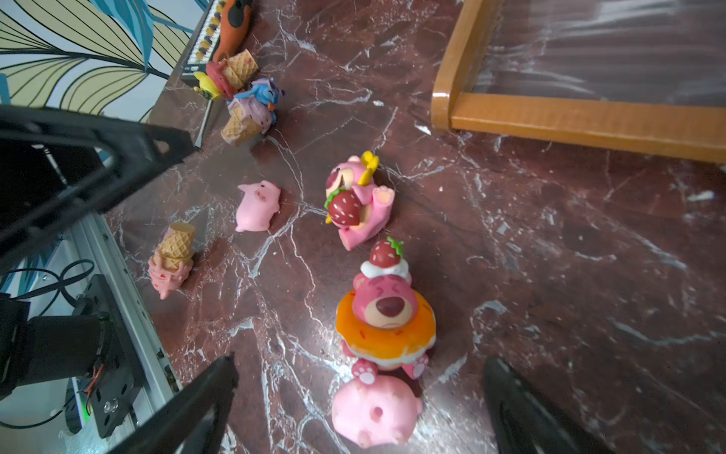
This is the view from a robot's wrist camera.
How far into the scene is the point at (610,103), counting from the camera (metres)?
0.12 metres
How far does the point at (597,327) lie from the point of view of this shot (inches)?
5 inches
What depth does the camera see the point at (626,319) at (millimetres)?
120 millimetres
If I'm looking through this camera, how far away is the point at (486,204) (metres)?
0.16 metres
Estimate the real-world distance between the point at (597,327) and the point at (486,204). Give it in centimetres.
8 centimetres
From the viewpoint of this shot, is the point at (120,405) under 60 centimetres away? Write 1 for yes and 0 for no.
1
